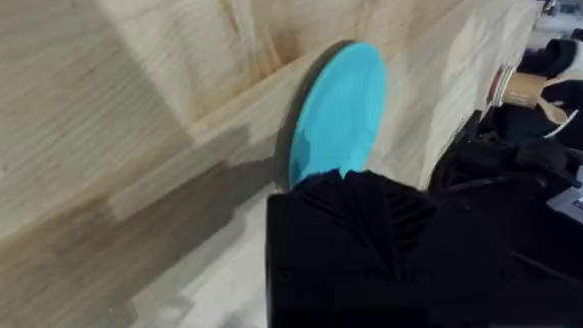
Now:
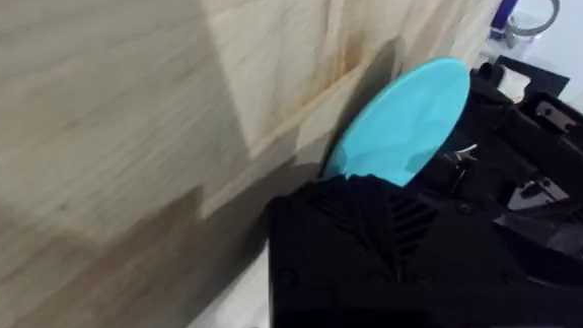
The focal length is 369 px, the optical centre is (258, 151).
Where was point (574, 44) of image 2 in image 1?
out of view
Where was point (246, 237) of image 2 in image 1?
[210, 212]
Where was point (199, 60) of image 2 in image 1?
[96, 64]
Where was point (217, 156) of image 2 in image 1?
[144, 137]
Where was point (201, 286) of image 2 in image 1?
[168, 251]
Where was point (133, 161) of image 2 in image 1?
[56, 138]
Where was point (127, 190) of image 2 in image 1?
[57, 159]
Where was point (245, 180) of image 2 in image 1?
[187, 159]
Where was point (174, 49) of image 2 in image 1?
[69, 57]
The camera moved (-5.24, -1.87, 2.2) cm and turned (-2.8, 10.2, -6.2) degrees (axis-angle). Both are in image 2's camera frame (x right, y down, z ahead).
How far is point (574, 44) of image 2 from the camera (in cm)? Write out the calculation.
Match in image 1: out of view, so can't triangulate
Estimated depth ≈ 143.3 cm
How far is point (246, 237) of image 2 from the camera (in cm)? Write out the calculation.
Match in image 1: (210, 212)
Lens distortion: small
Without the rotation = (210, 212) rotated by (2.8, -10.2, 6.2) degrees = (136, 186)
Shift in x = 136 - 246 = -110 px
Pixels from centre = 136 - 258 = -122 px
Depth = (focal length * move right - pixels from centre * move ahead) / shift = (369 * (-5.24) - (-122) * 2.2) / (-110) = (-1933.56 - (-268.4)) / (-110) = -1665.16 / (-110) = 15.1 cm
